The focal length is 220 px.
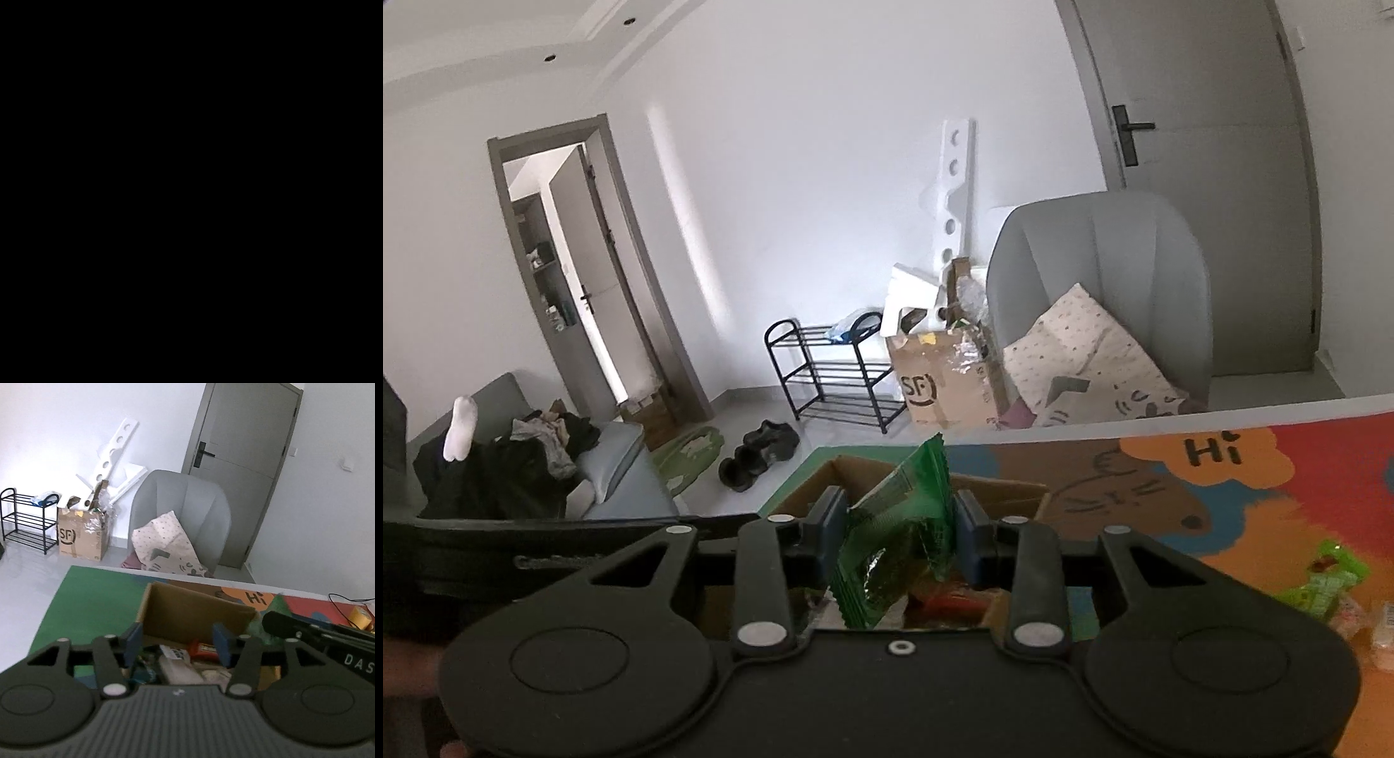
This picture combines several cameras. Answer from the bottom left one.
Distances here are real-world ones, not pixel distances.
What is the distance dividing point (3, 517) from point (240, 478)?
2276 millimetres

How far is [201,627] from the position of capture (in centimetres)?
30.2

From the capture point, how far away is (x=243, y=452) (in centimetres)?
163.2

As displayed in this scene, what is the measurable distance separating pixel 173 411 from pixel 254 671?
1871 mm

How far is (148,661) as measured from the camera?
0.241m

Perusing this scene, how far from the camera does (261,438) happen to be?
1.566m

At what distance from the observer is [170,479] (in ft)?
3.188

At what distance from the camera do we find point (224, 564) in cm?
222.5

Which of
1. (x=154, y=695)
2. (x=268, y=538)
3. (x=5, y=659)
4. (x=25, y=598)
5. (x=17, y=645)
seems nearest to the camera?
(x=154, y=695)

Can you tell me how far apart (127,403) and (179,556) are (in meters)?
1.388

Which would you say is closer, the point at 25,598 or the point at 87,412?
the point at 25,598

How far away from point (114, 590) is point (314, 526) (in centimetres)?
140.2

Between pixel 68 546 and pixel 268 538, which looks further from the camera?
pixel 268 538

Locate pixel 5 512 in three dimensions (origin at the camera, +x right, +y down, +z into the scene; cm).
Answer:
(-183.9, -61.7, 154.4)

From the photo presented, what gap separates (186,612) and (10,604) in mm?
1399

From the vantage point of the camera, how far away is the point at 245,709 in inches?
1.91

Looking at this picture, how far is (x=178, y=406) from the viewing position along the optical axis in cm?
136.6

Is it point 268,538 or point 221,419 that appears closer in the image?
point 221,419

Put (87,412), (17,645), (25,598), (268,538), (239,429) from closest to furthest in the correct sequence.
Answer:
(17,645) → (25,598) → (87,412) → (239,429) → (268,538)

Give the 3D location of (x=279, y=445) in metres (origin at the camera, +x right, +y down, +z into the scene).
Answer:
(0.856, -1.151, 1.604)

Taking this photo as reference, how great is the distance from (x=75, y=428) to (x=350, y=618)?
6.940 ft

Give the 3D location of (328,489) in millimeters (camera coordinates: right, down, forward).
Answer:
(960, -555, 1152)

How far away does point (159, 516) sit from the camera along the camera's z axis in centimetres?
98.6
